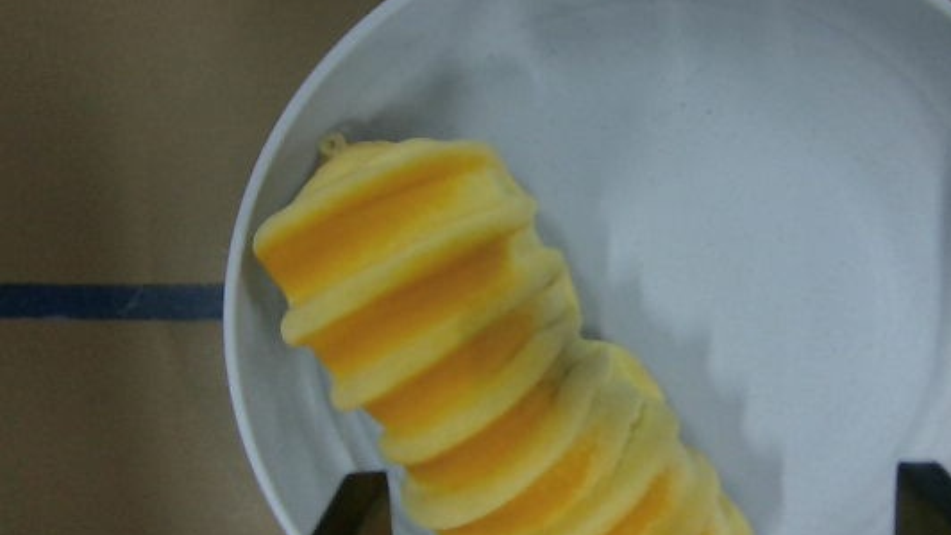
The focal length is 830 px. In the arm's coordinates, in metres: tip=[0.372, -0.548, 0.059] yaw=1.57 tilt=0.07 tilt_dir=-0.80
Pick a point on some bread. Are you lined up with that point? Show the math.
Bread: pixel (485, 365)
Going straight down, the gripper lands at: (635, 434)
Offset right in the picture ≈ -0.030 m
Offset up in the picture ≈ 0.019 m
Picture right, in the arm's axes = (cos(yaw), sin(yaw)) = (cos(1.57), sin(1.57)) = (0.001, 1.000)
Picture up, in the arm's axes = (-sin(yaw), cos(yaw)) = (-1.000, 0.001)
Move = offset right × picture right + offset up × picture up = -0.030 × (0.001, 1.000) + 0.019 × (-1.000, 0.001) = (-0.019, -0.030) m
Target = tip + move = (0.372, -0.548) + (-0.019, -0.030) = (0.353, -0.578) m
Distance to move = √((-0.019)² + (-0.030)²) = 0.036 m
Lined up (within 0.02 m)? 0.036 ≥ 0.02, so no
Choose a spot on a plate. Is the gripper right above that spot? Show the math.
Plate: pixel (858, 206)
Going straight down, the gripper lands at: (635, 434)
Offset right in the picture ≈ 0.056 m
Offset up in the picture ≈ 0.043 m
Picture right, in the arm's axes = (cos(yaw), sin(yaw)) = (cos(1.57), sin(1.57)) = (0.001, 1.000)
Picture up, in the arm's axes = (-sin(yaw), cos(yaw)) = (-1.000, 0.001)
Move = offset right × picture right + offset up × picture up = 0.056 × (0.001, 1.000) + 0.043 × (-1.000, 0.001) = (-0.043, 0.056) m
Target = tip + move = (0.372, -0.548) + (-0.043, 0.056) = (0.329, -0.492) m
Distance to move = √((-0.043)² + 0.056²) = 0.071 m
Lined up (within 0.02 m)? 0.071 ≥ 0.02, so no
